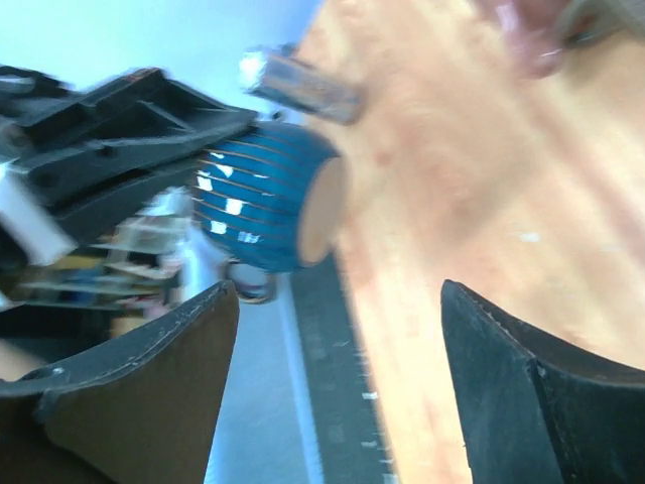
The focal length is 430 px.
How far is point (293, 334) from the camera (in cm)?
54.2
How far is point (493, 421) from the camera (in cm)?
9.7
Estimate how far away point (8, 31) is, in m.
0.654
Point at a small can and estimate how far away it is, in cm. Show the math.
Location: (283, 81)
Edge pixels: (240, 62), (361, 106)
Apparent size = √((361 − 240)² + (106 − 62)²) = 129 px
Physical size ≈ 14.5 cm
Depth = focal length × physical size ÷ apparent size = 430 × 14.5 ÷ 129 = 48.3 cm
